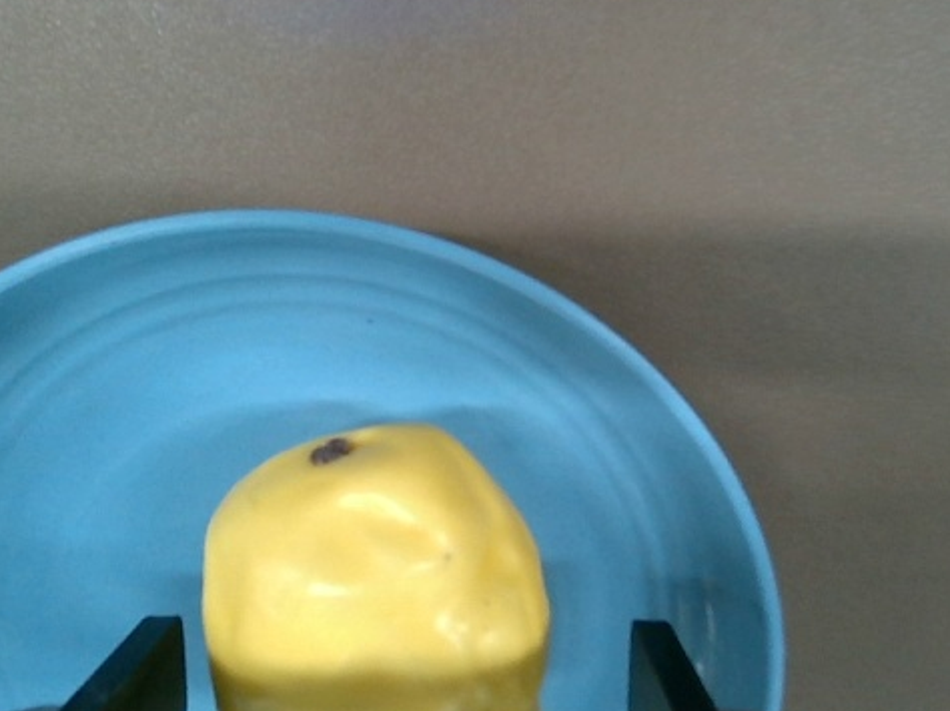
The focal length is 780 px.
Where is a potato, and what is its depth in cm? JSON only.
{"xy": [375, 615], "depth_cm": 12.3}
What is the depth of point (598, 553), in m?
0.17
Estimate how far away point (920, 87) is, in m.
0.15
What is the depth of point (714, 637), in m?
0.16
